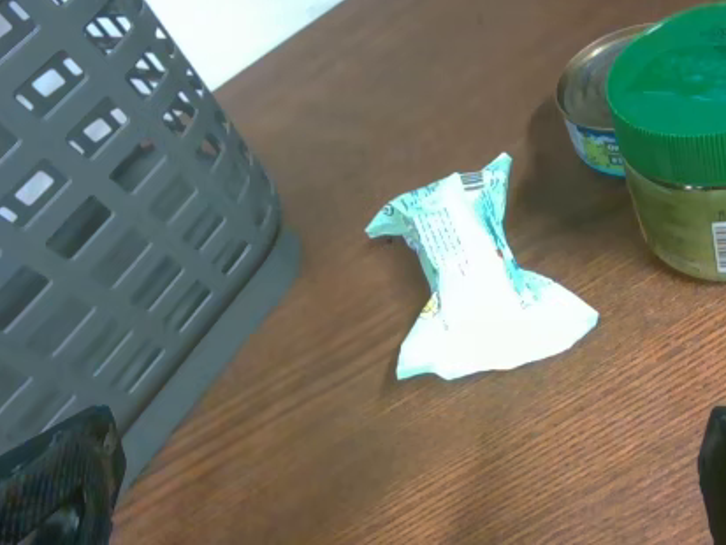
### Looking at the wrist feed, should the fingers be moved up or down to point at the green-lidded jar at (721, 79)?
up

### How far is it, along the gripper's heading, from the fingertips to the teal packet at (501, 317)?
118 millimetres

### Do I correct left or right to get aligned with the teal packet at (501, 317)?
right

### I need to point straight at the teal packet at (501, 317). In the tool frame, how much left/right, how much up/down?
34 millimetres right / 54 millimetres down

